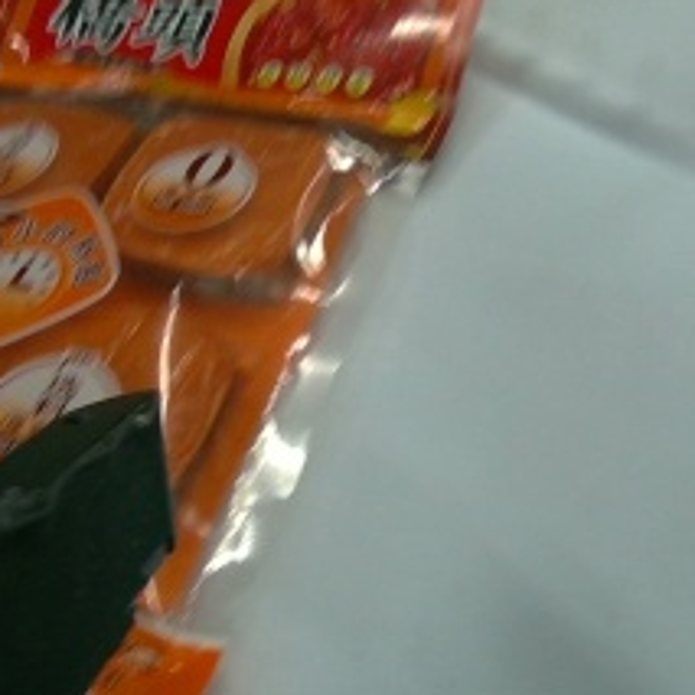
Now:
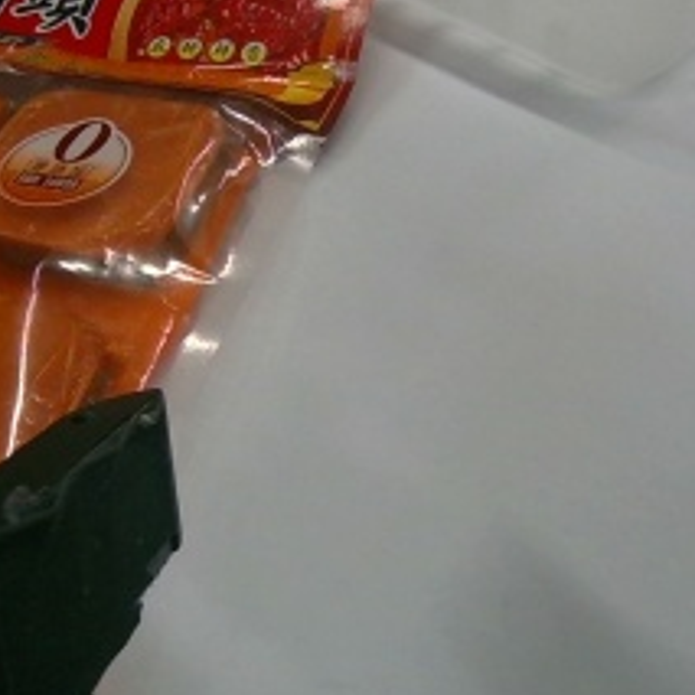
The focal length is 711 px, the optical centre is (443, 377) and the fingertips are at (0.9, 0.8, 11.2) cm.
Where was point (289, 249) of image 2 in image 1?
[396, 273]
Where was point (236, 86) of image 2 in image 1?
[342, 116]
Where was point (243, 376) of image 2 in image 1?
[354, 391]
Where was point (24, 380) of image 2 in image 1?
[167, 391]
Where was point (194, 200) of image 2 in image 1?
[310, 225]
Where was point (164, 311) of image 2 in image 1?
[288, 329]
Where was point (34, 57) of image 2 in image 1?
[151, 84]
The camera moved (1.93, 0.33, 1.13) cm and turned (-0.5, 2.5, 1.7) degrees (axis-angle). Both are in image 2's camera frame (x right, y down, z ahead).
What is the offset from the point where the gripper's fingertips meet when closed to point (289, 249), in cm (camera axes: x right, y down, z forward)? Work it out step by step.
In image 1: (396, 273)
Lens distortion: small
Corrected for the turn = (396, 273) rotated by (0.5, -2.5, -1.7) degrees = (361, 268)
Disparity in x = 361 - 289 = 72 px
Pixels from centre = 361 - 443 = -82 px
Depth = (focal length * move right - pixels from centre * move ahead) / disparity = (711 * 1.93 - (-82) * 1.13) / 72 = (1372.23 - (-92.66)) / 72 = 1464.89 / 72 = 20.3 cm
Right of the camera = (x - centre x) * depth / focal length = (289 - 443) * 20.3 / 711 = -4.4 cm
Down from the camera = (y - centre y) * depth / focal length = (249 - 377) * 20.3 / 711 = -3.7 cm
From the fingertips = (right, down, depth) - fingertips = (-4.4, -3.7, 20.3) - (0.9, 0.8, 11.2) = (-5.3, -4.5, 9.1) cm
Between the fingers? no
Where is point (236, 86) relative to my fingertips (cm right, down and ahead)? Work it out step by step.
In image 1: (342, 116)
Lens distortion: small
Corrected for the turn = (342, 116) rotated by (0.5, -2.5, -1.7) degrees = (302, 111)
Disparity in x = 302 - 236 = 66 px
Pixels from centre = 302 - 443 = -141 px
Depth = (focal length * move right - pixels from centre * move ahead) / disparity = (711 * 1.93 - (-141) * 1.13) / 66 = (1372.23 - (-159.33)) / 66 = 1531.56 / 66 = 23.2 cm
Right of the camera = (x - centre x) * depth / focal length = (236 - 443) * 23.2 / 711 = -6.8 cm
Down from the camera = (y - centre y) * depth / focal length = (86 - 377) * 23.2 / 711 = -9.5 cm
From the fingertips = (right, down, depth) - fingertips = (-6.8, -9.5, 23.2) - (0.9, 0.8, 11.2) = (-7.7, -10.3, 12.0) cm
Between the fingers? no
